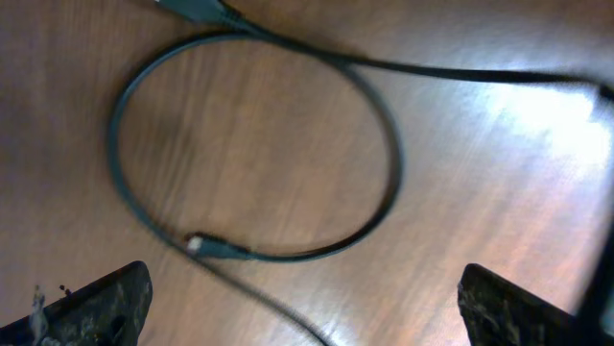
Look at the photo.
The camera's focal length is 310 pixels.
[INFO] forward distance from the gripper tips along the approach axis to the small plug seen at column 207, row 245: 0.119m
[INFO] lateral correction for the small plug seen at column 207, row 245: left
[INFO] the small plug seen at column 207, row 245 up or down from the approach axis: down
